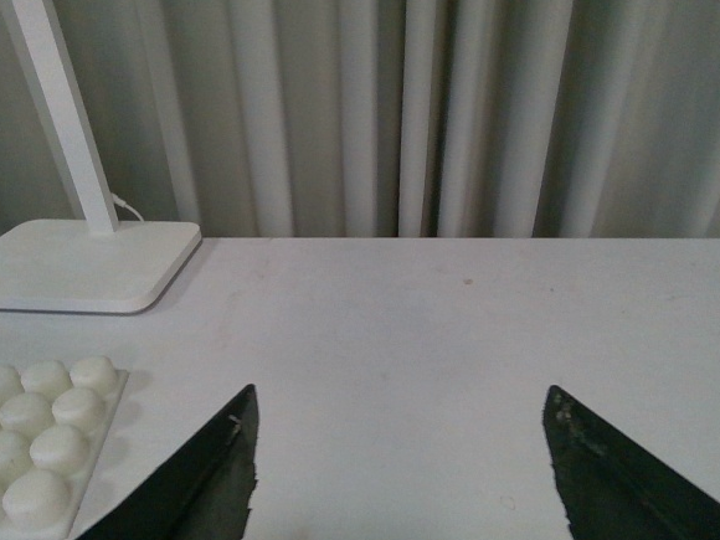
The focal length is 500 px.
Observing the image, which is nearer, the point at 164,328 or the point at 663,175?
the point at 164,328

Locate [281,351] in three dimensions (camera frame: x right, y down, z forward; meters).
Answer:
(-0.062, 0.064, 0.385)

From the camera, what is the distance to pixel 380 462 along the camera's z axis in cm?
29.3

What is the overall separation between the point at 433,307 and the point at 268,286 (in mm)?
157

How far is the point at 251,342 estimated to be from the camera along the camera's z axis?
0.397 meters

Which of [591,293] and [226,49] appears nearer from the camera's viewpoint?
[591,293]

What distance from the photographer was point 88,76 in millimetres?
531

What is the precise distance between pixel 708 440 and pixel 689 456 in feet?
0.072

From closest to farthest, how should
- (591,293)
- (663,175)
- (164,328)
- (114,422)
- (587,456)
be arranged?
(587,456) < (114,422) < (164,328) < (591,293) < (663,175)

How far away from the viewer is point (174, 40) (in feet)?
1.669

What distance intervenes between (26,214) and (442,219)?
1.692 feet

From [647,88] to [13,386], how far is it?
2.028ft

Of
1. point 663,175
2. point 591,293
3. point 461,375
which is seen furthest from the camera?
point 663,175

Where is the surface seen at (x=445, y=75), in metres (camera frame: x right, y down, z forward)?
(0.086, -0.198, 0.510)

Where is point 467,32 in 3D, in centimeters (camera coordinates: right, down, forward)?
(10.2, -22.5, 47.6)

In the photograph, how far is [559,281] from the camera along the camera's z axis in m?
0.475

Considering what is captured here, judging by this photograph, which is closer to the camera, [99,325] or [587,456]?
[587,456]

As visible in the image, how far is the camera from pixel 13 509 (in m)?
0.240

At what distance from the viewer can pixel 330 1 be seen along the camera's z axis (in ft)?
1.595

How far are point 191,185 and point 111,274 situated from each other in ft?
0.509

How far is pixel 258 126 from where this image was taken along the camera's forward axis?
537 mm

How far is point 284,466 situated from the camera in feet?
0.955

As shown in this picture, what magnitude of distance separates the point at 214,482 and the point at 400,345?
32.4 centimetres
